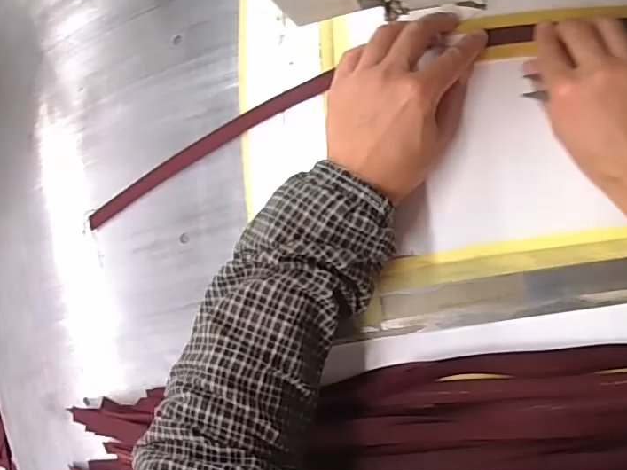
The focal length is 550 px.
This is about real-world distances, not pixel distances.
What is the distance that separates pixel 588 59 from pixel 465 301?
20.0cm

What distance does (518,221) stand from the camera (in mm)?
384

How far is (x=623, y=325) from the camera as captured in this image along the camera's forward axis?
347mm

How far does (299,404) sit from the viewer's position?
1.173ft

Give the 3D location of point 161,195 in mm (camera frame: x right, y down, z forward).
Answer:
(-144, -40, 495)

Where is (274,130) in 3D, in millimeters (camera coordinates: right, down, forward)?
(-36, -86, 453)

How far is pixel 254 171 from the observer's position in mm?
457

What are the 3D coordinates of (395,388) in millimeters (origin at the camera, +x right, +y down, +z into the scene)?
(61, 118, 407)

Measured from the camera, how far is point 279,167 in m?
0.45

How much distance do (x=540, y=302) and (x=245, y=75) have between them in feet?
1.03

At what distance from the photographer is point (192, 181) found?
0.48m

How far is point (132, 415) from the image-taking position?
0.47m

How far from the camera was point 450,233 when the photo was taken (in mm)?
402

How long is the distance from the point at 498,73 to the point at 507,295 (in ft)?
0.56

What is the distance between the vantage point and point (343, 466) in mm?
387
